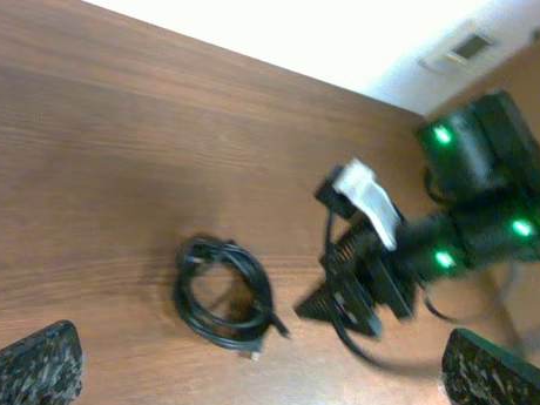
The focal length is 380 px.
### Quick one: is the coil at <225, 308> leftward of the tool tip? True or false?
True.

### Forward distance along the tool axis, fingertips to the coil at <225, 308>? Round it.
30 centimeters.

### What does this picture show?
A coiled dark cable lies on a brown wooden surface, with a black robot arm with green lights reaching in from the right and dark gripper fingers at the bottom corners.

